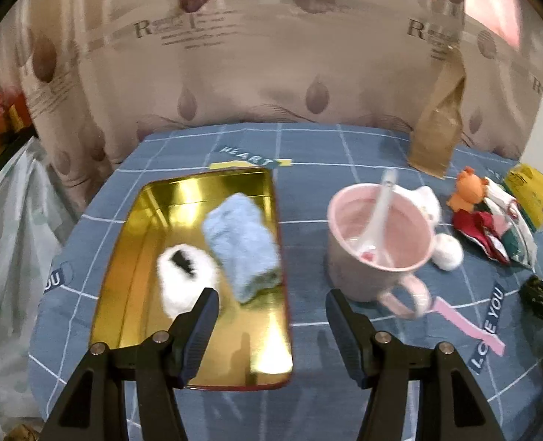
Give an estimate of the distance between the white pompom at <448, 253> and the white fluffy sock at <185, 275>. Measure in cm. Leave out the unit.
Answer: 27.3
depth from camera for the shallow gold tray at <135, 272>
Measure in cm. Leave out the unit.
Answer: 23.1
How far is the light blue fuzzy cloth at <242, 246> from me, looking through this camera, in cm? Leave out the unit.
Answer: 20.4
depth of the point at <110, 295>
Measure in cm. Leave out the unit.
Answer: 17.7
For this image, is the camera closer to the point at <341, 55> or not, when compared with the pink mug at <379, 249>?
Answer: no
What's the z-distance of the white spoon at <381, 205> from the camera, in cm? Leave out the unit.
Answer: 19.8
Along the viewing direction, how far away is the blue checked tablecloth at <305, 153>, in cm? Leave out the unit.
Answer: 38.0
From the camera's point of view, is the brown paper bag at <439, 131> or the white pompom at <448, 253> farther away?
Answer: brown paper bag
